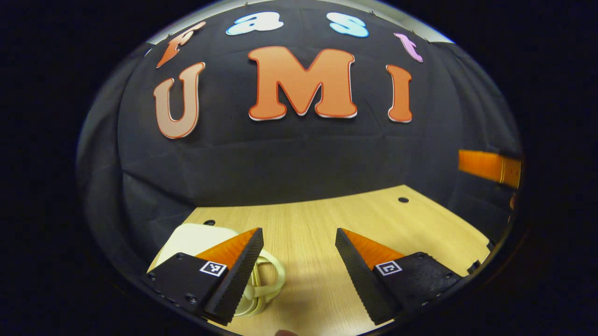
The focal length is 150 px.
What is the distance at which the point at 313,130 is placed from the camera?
0.53 metres

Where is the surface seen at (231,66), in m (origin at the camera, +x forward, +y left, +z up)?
(0.371, 0.239, 0.423)

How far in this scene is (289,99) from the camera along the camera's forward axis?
45.6 centimetres

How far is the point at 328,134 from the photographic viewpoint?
54.2 cm

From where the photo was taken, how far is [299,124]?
20.10 inches

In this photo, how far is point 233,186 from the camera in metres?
0.60

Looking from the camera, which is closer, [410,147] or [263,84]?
[263,84]

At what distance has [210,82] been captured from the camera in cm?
38.5

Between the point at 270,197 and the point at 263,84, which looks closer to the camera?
the point at 263,84

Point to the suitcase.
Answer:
(196, 238)

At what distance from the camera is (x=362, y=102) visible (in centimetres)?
49.5

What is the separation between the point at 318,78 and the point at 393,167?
0.58 metres

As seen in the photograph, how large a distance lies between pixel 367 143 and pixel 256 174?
19.24 inches

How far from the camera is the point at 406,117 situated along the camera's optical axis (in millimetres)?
540

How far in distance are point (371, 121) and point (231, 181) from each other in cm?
65.5

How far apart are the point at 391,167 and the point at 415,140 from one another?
0.711 feet

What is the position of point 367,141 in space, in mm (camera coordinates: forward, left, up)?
(575, -293, 140)

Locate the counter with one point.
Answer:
(327,219)
